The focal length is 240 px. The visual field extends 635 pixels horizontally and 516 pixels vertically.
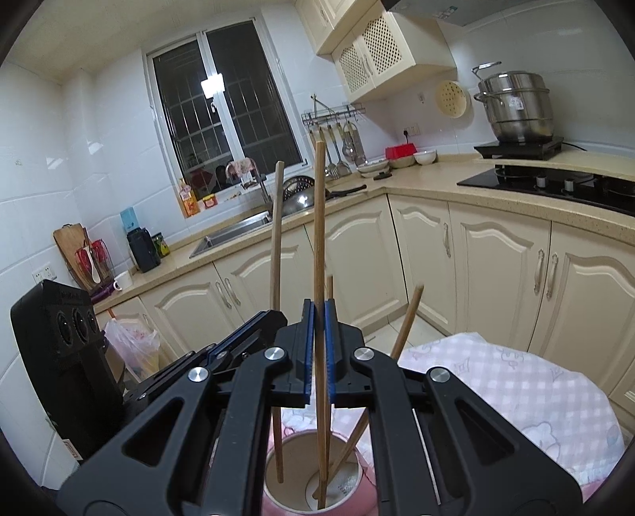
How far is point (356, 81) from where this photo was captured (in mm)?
1327

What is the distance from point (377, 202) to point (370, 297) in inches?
19.88

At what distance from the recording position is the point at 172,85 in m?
1.224

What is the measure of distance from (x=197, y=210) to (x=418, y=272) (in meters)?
1.381

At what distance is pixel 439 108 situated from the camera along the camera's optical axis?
3.760ft

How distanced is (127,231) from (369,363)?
5.423 feet

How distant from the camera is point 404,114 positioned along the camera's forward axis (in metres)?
1.500

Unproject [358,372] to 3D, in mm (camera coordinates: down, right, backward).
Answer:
(43, 13, -74)

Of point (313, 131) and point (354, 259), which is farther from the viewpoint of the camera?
point (313, 131)

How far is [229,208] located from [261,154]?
426mm

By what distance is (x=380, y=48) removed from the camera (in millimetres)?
962

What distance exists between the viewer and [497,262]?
632 mm

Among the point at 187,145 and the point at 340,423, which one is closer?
the point at 340,423

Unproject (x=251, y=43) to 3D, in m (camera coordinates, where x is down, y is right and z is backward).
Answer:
(-1.475, -0.503, -1.296)

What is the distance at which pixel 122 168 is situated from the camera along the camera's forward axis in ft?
3.761

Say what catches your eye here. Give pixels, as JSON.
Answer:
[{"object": "wooden chopstick", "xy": [276, 254]}, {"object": "pink cup", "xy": [318, 480]}, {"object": "pink checked cloth", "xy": [516, 389]}]

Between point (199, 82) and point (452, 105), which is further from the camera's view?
point (199, 82)

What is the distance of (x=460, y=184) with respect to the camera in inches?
29.59
